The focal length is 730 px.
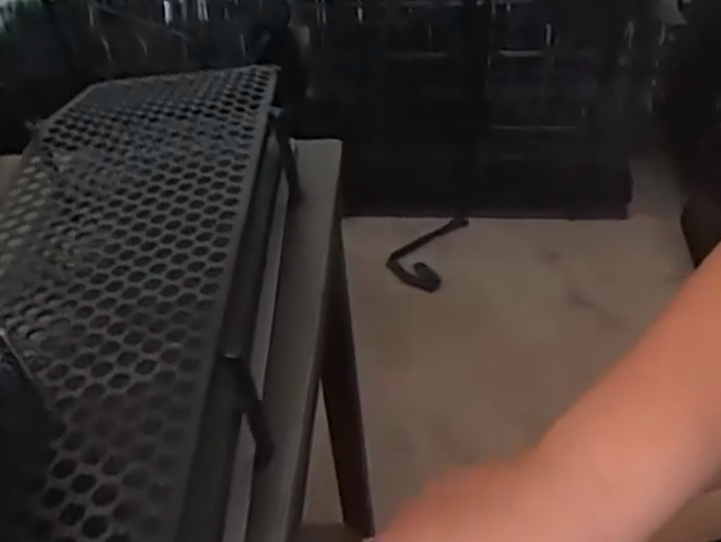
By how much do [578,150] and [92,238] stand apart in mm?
1032

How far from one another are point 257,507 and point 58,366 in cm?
10.9

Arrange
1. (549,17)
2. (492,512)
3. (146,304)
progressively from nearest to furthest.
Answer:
1. (492,512)
2. (146,304)
3. (549,17)

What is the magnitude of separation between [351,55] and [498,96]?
0.259 m

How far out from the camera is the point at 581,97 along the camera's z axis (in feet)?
3.906

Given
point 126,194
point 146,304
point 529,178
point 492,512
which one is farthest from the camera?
point 529,178

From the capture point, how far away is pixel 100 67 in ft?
3.917

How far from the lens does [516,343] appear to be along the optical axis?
1139mm

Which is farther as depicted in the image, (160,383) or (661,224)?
(661,224)

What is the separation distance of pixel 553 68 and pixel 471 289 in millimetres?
374

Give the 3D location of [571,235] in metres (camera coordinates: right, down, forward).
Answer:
(0.366, -0.061, 1.273)

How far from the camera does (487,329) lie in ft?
3.791

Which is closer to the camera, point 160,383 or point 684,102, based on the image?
point 160,383

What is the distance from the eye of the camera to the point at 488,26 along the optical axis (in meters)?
1.116

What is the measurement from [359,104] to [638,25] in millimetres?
454

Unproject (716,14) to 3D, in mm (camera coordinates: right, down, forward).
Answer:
(515, -370, 1059)

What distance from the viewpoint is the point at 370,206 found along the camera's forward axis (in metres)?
1.345

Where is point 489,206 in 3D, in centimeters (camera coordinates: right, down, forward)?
(22.9, -11.5, 130.2)

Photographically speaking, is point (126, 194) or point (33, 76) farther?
point (33, 76)

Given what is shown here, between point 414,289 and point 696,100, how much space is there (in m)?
0.536

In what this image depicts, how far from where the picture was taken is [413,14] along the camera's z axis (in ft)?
3.649

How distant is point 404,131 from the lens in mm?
1304

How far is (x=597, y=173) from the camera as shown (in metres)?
1.270
